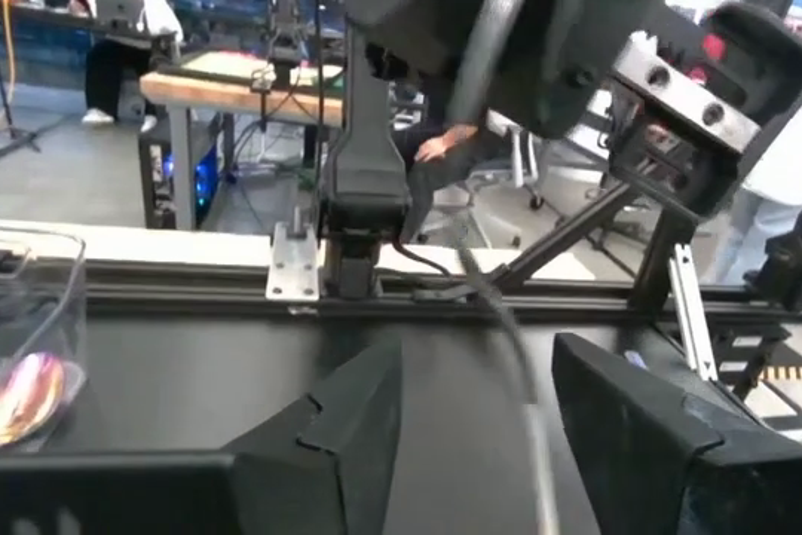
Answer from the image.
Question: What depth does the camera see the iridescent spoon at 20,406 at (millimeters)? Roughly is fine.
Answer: 298

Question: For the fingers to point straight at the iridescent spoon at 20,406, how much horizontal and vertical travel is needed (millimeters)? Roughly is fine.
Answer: 271 left; 126 down

